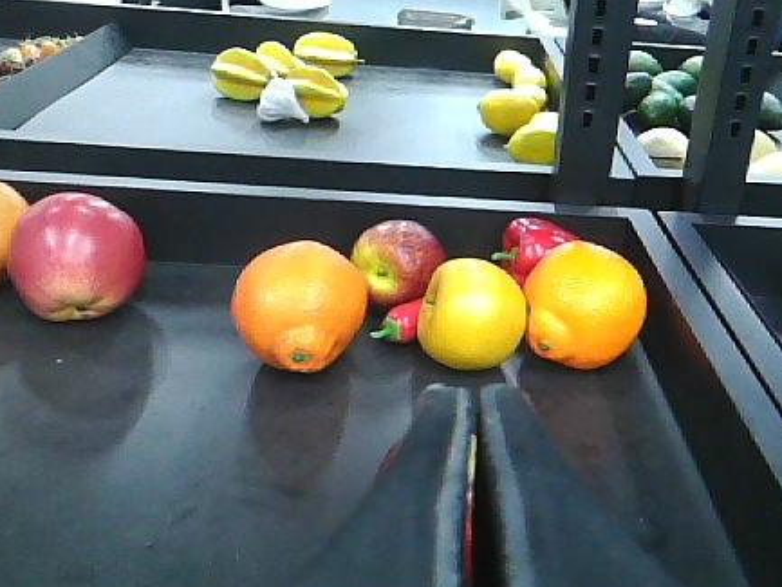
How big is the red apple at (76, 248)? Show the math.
Real span ≈ 9.5 cm
Endpoints: (76, 194), (76, 318)
Span in pixels = 318 - 194 = 124 px
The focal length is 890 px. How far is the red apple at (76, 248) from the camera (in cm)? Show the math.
Depth = focal length * real span / span in pixels = 890 * 9.5 / 124 = 68.2 cm
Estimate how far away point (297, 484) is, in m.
0.543
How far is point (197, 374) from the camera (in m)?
0.648
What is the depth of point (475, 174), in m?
0.911
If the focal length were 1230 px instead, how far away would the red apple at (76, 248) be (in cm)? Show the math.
Depth = focal length * real span / span in pixels = 1230 * 9.5 / 124 = 94.2 cm
